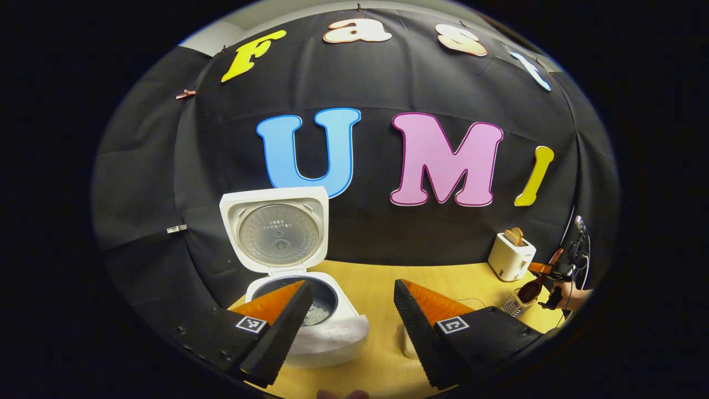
Report the depth value at the surface at (469, 230).
[A] 14.2 inches
[B] 21.7 inches
B
What depth does the camera see the surface at (365, 214) at?
[A] 34.1 inches
[B] 22.8 inches
B
What's the camera's distance to the surface at (391, 318)?
[A] 16.6 inches
[B] 9.7 inches
[C] 28.4 inches
[D] 48.8 inches
A
What's the z-distance of the surface at (345, 230) from the camera?
[A] 6.4 inches
[B] 12.6 inches
[C] 24.8 inches
C
Judging from the image, how far is the surface at (391, 318) from the surface at (345, 230)?
[A] 25.3 inches
[B] 14.9 inches
B
